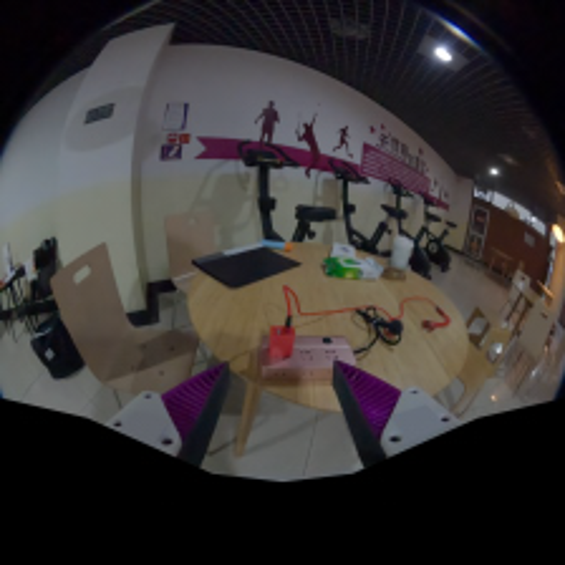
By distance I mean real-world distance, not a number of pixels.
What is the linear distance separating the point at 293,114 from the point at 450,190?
553.0cm

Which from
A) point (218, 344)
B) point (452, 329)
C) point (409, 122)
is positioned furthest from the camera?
point (409, 122)

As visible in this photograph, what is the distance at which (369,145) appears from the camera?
256.0 cm

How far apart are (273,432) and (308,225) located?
4.192 feet

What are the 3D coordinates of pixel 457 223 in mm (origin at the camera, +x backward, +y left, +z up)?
(-5351, -5813, 1941)

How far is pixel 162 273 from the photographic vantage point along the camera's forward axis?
6.541 ft

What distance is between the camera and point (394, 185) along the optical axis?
2756 mm

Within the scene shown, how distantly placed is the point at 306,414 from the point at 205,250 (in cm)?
125.9

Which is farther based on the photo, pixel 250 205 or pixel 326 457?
pixel 250 205

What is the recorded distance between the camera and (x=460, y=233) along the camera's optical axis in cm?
542.8

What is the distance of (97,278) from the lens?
637 mm

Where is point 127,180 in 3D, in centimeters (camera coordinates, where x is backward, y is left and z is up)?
(-107.3, 103.8, 67.7)

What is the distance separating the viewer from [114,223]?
1.15 metres

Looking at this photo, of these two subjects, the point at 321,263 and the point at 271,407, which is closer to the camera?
the point at 321,263

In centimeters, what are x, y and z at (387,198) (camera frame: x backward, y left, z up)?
(-316.7, -172.5, 138.2)

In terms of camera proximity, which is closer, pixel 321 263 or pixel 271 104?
pixel 321 263

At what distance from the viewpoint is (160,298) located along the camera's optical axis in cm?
182.4

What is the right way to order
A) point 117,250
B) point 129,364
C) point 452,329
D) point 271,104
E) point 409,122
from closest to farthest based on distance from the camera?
1. point 452,329
2. point 129,364
3. point 117,250
4. point 271,104
5. point 409,122

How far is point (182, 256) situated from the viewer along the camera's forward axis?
1365 millimetres

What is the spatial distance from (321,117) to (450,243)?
629.1 cm

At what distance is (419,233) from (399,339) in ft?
10.19

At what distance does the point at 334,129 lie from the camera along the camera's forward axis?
7.246ft

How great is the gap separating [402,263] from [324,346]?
0.60m
